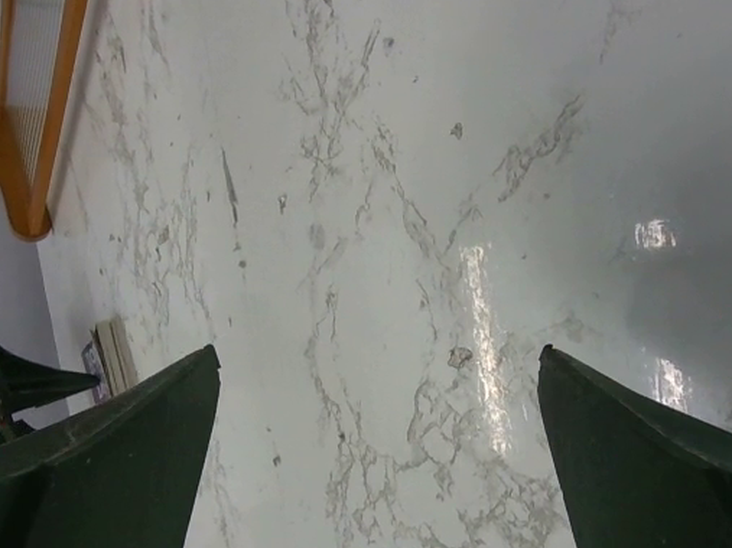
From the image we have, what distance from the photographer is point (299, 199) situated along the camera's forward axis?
0.903ft

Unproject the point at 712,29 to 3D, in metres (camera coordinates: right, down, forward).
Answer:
(0.082, -0.058, 0.131)

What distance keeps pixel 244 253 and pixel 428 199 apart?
0.149 m

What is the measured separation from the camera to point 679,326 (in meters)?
0.147

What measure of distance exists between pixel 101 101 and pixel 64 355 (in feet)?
1.387

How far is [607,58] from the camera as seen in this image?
152 millimetres

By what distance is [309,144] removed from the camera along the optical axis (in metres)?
0.262

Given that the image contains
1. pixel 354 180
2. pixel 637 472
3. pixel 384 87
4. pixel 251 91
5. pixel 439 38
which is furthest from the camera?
pixel 251 91

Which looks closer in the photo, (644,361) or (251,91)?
(644,361)

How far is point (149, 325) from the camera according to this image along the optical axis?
47.4 cm

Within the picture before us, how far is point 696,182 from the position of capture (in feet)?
0.455

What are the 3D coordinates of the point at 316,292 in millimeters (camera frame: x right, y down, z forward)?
(-24, 9, 275)

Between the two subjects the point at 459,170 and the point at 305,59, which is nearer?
the point at 459,170

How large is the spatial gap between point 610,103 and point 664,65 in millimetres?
16

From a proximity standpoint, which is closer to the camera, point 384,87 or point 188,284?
point 384,87

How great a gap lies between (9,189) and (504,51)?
2.246 feet

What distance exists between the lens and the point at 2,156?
2.266 feet

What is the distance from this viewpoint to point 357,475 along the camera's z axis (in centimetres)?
27.3

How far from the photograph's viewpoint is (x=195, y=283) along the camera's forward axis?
386 millimetres

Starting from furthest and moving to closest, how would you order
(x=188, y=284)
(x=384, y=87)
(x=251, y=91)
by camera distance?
(x=188, y=284)
(x=251, y=91)
(x=384, y=87)

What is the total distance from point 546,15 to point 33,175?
1.977 ft

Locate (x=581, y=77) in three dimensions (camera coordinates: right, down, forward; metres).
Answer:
(0.061, -0.056, 0.158)

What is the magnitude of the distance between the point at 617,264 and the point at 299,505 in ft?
0.791
